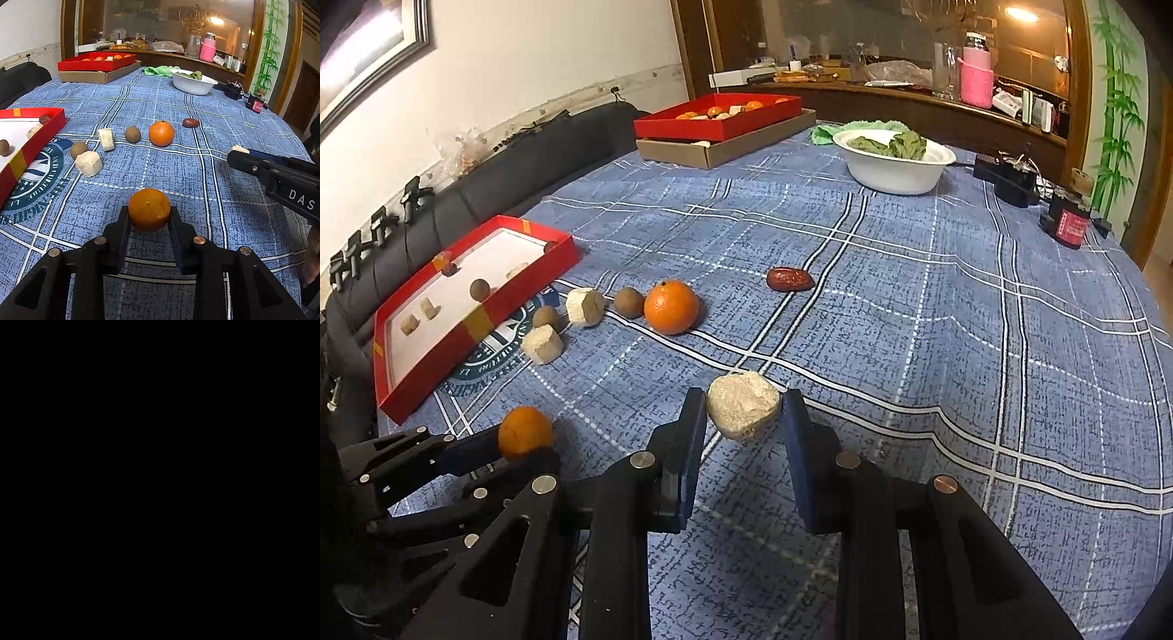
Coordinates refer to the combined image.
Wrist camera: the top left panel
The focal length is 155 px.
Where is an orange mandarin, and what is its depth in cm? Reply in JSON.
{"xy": [149, 209], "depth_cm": 10.3}
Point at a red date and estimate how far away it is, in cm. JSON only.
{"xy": [191, 122], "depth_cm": 24.6}
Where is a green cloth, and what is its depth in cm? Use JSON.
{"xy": [160, 70], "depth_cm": 51.3}
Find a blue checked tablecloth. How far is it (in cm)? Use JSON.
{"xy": [233, 174], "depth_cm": 18.1}
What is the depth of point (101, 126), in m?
0.229
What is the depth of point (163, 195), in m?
0.112
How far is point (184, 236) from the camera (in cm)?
8.1
